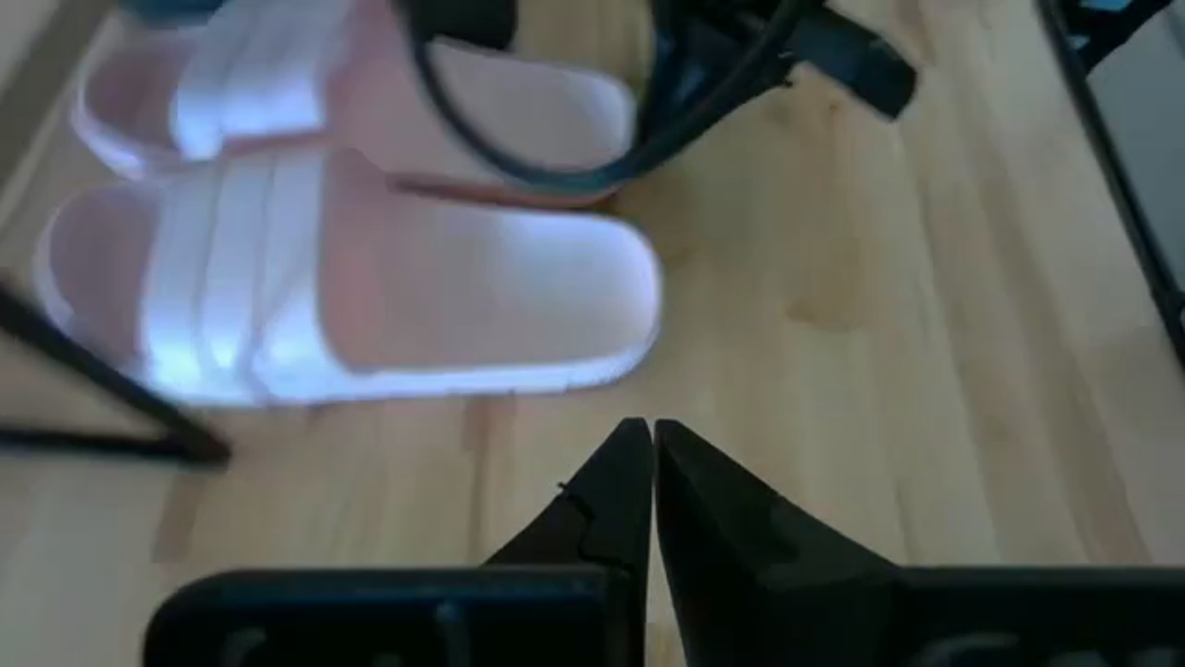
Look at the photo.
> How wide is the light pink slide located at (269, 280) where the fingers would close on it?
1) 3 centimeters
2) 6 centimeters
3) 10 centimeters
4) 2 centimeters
3) 10 centimeters
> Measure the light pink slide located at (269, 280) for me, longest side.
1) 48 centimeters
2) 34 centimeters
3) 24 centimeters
3) 24 centimeters
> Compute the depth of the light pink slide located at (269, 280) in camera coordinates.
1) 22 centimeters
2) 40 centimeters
1) 22 centimeters
